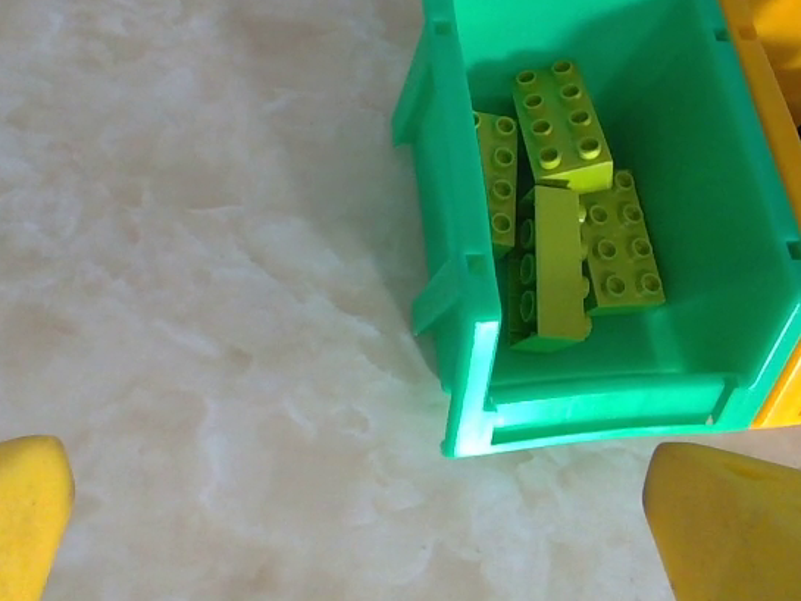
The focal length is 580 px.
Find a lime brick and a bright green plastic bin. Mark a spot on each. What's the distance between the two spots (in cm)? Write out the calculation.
Lime brick: pixel (563, 137), depth ≈ 24.6 cm
Bright green plastic bin: pixel (691, 365), depth ≈ 22.9 cm
Offset across the image ≈ 10.5 cm
Depth offset = 24.6 − 22.9 = 1.7 cm
Straight-line distance = √(offset across the image² + depth offset²) = √(10.5² + 1.7²) = 10.6 cm
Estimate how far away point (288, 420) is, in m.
0.230
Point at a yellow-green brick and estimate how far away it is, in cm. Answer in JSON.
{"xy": [547, 287], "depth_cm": 22.4}
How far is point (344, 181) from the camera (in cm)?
26.8
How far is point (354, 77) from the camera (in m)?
0.288
